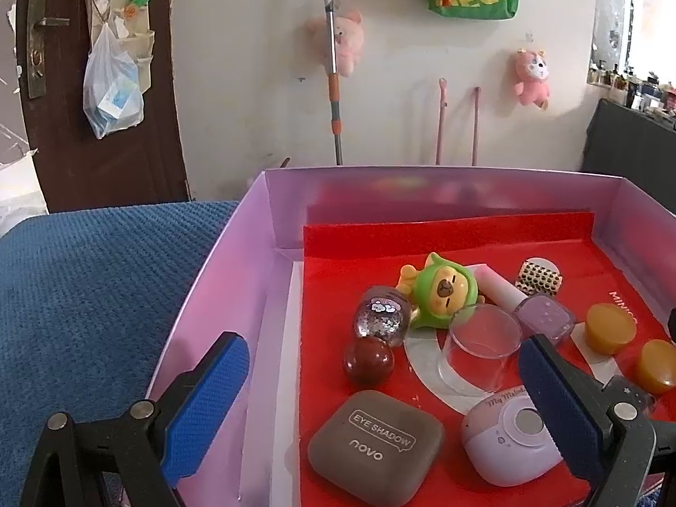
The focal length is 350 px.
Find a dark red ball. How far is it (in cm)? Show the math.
Position in the image: (367, 356)
Edge pixels: (343, 361), (394, 361)
Apparent span = 394 − 343 = 51 px
Real span ≈ 2.5 cm
Distance = focal length × real span ÷ apparent span = 350 × 2.5 ÷ 51 = 17.2 cm
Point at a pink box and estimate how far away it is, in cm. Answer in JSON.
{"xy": [245, 280], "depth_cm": 18.6}
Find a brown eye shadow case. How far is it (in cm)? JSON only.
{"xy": [379, 447], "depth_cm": 12.0}
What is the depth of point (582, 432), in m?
0.063
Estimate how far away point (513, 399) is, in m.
0.135
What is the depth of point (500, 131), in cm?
133.2
